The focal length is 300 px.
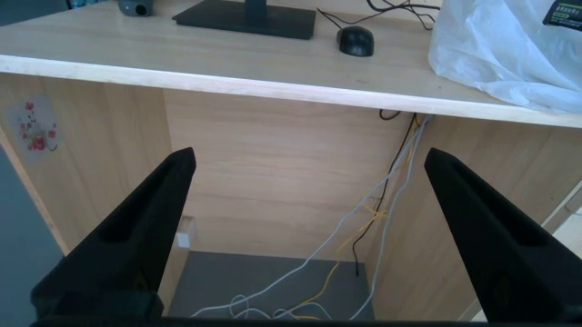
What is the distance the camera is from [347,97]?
1.042 feet

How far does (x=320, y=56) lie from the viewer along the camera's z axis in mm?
402

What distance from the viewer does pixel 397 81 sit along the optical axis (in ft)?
1.15

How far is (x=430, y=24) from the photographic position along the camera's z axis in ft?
2.09

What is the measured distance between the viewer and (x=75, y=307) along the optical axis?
0.06m

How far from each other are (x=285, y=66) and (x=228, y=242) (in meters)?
0.95

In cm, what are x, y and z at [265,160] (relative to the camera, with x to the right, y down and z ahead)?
(-6.5, -3.0, 92.5)

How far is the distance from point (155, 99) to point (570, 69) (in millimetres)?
768

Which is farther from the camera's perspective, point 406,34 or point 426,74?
point 406,34

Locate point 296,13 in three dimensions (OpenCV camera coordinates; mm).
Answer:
(19, -298, 560)

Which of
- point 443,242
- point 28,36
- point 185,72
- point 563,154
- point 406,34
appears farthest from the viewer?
point 443,242

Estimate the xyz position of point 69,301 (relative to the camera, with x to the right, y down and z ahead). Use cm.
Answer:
(-4.6, 2.8, 6.3)

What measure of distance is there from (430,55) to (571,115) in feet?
0.55

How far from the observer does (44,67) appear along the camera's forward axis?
0.31 metres

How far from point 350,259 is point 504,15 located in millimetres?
1044

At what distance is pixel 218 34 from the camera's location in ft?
1.49

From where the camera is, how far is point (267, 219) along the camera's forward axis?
1.10m

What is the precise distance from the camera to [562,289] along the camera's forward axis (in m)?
0.07

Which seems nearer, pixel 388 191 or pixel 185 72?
pixel 185 72

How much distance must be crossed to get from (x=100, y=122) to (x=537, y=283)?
621 mm

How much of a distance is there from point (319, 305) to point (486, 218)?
1.11 m

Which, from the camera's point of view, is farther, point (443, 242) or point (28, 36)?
point (443, 242)

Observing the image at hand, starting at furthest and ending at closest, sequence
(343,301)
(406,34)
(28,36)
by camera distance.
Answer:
(343,301) → (406,34) → (28,36)
